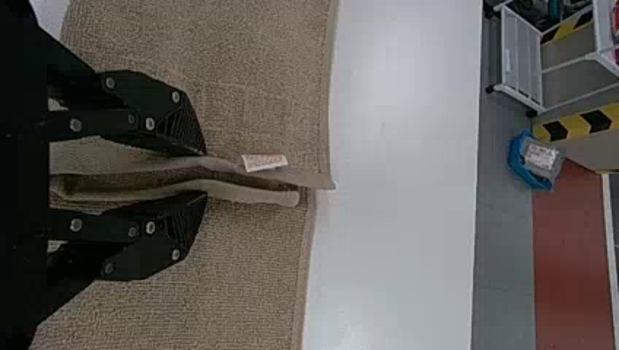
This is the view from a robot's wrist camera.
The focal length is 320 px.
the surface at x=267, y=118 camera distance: 25 cm
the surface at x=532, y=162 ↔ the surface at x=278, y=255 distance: 191 cm
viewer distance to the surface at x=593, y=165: 210 cm
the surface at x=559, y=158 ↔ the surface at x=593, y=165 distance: 66 cm
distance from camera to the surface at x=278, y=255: 24 cm
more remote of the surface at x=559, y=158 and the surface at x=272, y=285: The surface at x=559, y=158
